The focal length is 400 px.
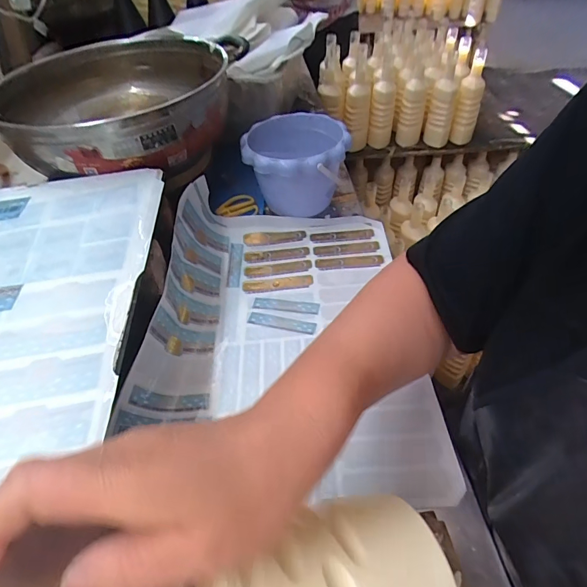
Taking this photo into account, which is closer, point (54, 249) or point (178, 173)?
point (54, 249)

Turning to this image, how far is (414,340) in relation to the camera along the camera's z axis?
284mm

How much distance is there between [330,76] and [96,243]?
102.5cm

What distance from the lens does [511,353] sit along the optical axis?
260mm

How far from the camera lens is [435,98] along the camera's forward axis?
1.239m

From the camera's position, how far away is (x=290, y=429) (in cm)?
20.2

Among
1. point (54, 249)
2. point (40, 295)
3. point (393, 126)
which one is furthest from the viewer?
point (393, 126)

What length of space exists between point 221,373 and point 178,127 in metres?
0.302

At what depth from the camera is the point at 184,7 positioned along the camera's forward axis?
101.7 centimetres

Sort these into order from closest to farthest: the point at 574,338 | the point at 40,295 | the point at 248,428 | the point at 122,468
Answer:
the point at 122,468, the point at 248,428, the point at 574,338, the point at 40,295

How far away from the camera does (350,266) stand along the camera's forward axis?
55.1 cm

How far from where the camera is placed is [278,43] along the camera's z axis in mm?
705

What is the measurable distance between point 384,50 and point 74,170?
4.454ft

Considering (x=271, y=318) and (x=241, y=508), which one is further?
(x=271, y=318)

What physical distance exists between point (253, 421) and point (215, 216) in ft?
1.459

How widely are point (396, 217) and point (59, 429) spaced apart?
1120 millimetres

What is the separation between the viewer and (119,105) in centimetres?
65.3

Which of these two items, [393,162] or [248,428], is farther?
[393,162]

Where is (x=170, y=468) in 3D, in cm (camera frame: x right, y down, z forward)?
(-5.1, 7.2, 16.6)

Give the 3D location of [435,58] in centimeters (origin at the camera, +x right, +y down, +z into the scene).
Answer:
(48.0, -79.8, 137.0)

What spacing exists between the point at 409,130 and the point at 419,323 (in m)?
1.206

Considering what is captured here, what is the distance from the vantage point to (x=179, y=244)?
50.3cm

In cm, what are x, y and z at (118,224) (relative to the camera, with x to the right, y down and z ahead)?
(-18.6, -7.3, 42.8)
